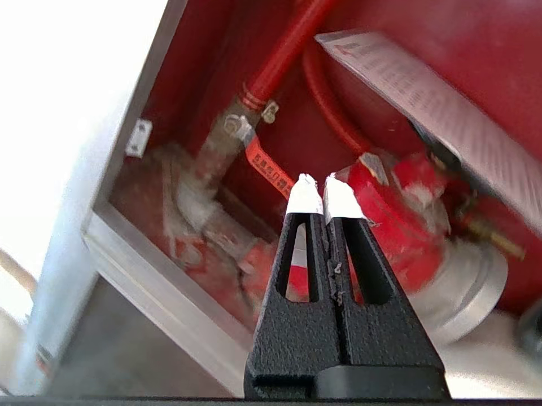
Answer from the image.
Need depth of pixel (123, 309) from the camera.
About 0.417 m.
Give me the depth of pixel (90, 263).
About 0.402 m.
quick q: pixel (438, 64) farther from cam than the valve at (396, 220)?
Yes.
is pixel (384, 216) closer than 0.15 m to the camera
No.
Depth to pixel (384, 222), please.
About 0.266 m.
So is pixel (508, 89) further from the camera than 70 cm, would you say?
No.
